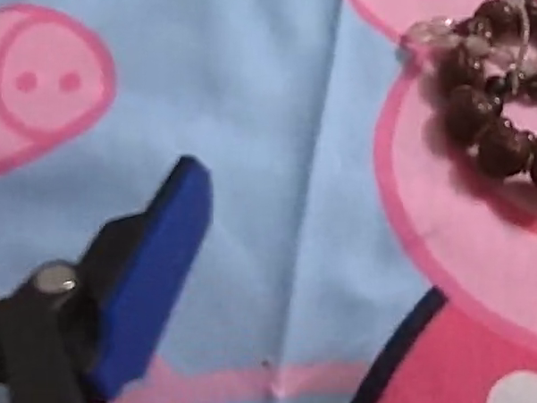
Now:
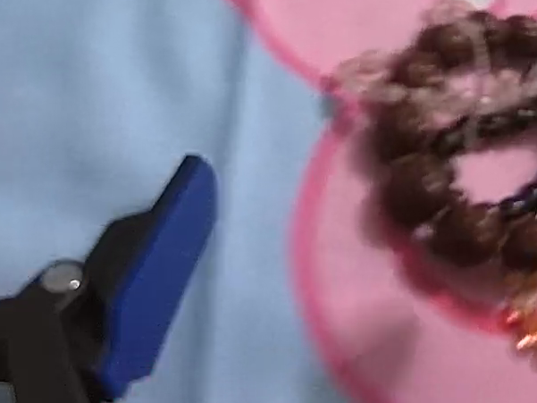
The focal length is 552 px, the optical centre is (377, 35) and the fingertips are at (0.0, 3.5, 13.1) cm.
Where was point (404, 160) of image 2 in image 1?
[462, 88]
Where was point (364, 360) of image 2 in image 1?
[429, 238]
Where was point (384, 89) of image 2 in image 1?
[446, 38]
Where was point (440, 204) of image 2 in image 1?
[490, 122]
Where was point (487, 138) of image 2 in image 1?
[531, 91]
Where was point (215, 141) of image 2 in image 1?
[318, 73]
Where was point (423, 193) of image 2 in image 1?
[477, 112]
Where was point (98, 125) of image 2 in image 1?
[224, 57]
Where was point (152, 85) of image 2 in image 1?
[266, 32]
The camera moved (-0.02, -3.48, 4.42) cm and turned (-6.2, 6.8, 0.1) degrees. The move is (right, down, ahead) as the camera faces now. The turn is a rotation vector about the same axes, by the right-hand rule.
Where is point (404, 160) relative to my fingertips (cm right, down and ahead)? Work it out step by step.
Same point in image 1: (462, 88)
Lens distortion: small
With the camera's turn undone = (462, 88) rotated by (6.2, -6.8, -0.1) degrees = (396, 28)
Parallax in y = 28 - 160 = -132 px
Pixels from centre = 28 - 35 = -7 px
Depth = (focal length * move down - pixels from centre * move ahead) / parallax = (552 * (-3.48) - (-7) * 4.42) / (-132) = (-1920.96 - (-30.94)) / (-132) = -1890.02 / (-132) = 14.3 cm
Right of the camera = (x - centre x) * depth / focal length = (404 - 377) * 14.3 / 552 = 0.7 cm
Down from the camera = (y - centre y) * depth / focal length = (160 - 35) * 14.3 / 552 = 3.2 cm
Offset = (right, down, depth) - fingertips = (0.7, 3.2, 14.3) - (0.0, 3.5, 13.1) = (0.7, -0.3, 1.2) cm
Between the fingers? maybe
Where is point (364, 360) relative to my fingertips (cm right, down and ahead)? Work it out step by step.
Same point in image 1: (429, 238)
Lens distortion: too large to triangulate
Depth: about 11.5 cm
Right of the camera: about -0.3 cm
Down from the camera: about 7.8 cm
Offset = (right, down, depth) - fingertips = (-0.3, 7.8, 11.5) - (0.0, 3.5, 13.1) = (-0.3, 4.3, -1.6) cm
Between the fingers? no
